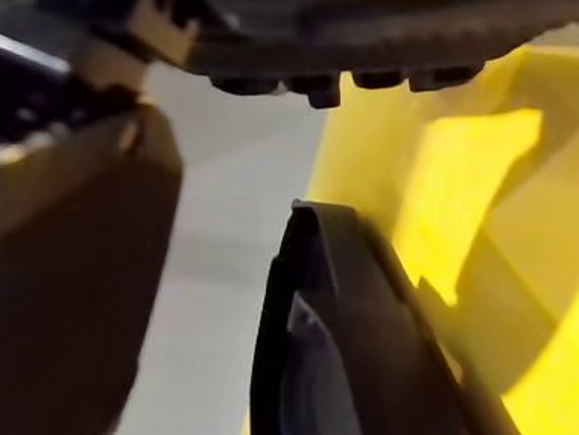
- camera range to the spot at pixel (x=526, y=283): 11.7 centimetres
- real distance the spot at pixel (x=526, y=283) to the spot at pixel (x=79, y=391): 10.3 centimetres
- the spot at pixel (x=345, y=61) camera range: 7.4 centimetres
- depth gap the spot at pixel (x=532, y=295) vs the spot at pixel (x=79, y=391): 5.2 centimetres
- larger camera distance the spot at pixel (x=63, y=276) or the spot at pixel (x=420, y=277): The spot at pixel (x=420, y=277)
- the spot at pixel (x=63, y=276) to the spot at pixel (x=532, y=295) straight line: 10.7 centimetres
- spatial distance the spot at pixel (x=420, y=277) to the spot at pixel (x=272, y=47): 12.0 centimetres
